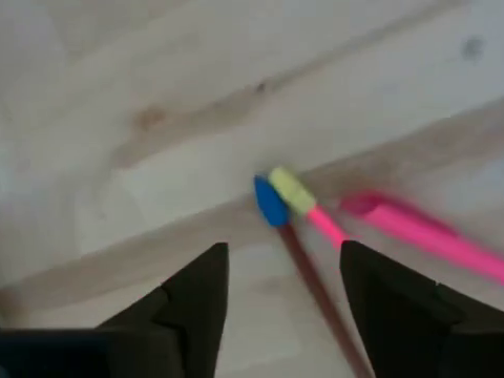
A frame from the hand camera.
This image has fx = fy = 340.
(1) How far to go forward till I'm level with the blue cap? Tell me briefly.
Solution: 5.7 cm forward.
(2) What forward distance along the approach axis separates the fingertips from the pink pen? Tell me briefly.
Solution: Estimated 3.7 cm.
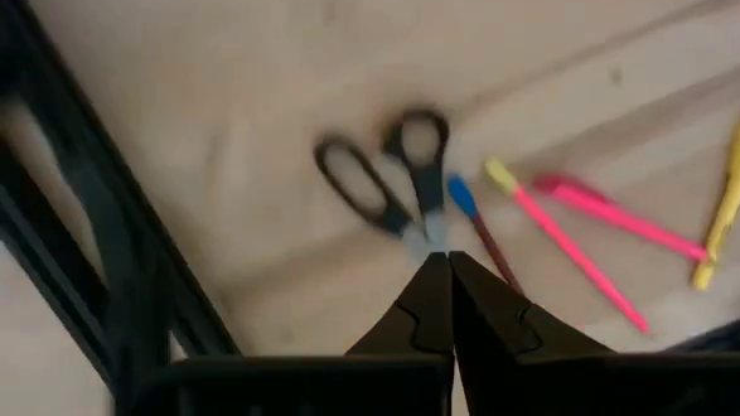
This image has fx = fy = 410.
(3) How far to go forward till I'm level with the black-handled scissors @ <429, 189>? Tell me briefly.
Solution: 14.5 cm forward.
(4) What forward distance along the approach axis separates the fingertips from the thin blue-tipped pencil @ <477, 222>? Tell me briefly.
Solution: Estimated 14.5 cm.
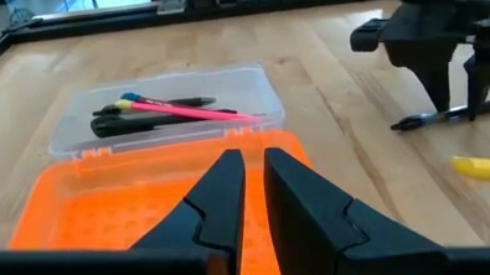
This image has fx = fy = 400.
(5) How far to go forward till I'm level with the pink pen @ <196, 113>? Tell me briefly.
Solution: 27.6 cm forward.
